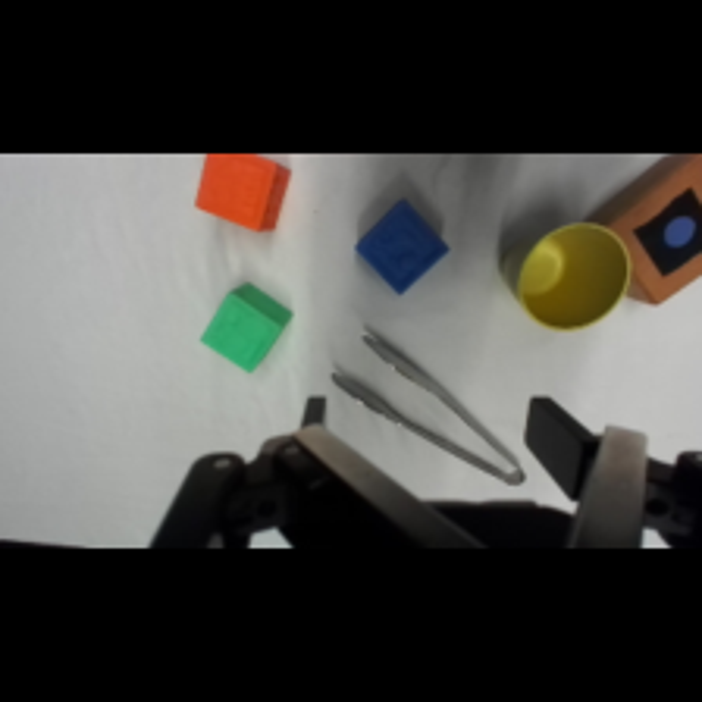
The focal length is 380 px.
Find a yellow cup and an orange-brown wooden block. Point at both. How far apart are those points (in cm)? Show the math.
Yellow cup: pixel (575, 277), depth ≈ 33.1 cm
Orange-brown wooden block: pixel (659, 214), depth ≈ 29.8 cm
Difference across the image ≈ 6.4 cm
Depth difference = 33.1 - 29.8 = 3.3 cm
Distance = sqrt(difference across the image^2 + depth difference^2) = sqrt(6.4^2 + 3.3^2) = 7.2 cm
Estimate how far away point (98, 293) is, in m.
0.391
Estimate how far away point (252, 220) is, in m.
0.310
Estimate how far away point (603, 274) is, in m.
0.298
